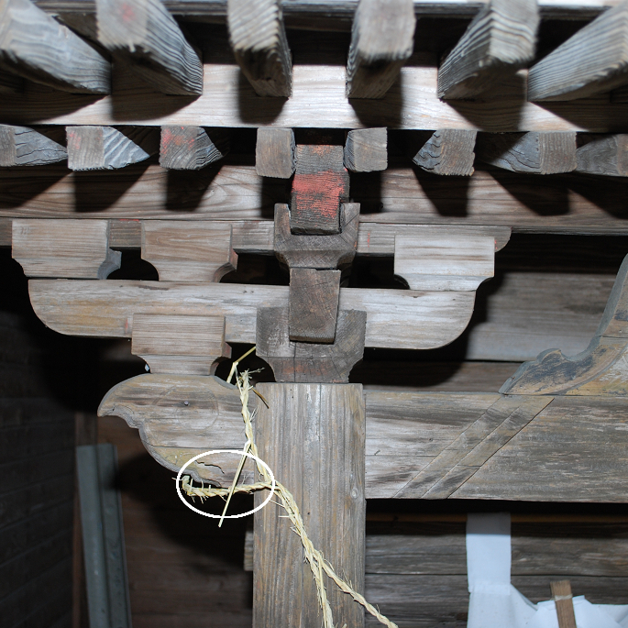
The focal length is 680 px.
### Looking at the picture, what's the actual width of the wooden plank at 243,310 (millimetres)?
Roughly 88 mm

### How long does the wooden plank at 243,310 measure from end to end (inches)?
Roughly 28.7 in

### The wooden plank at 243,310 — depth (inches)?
Roughly 44.8 in

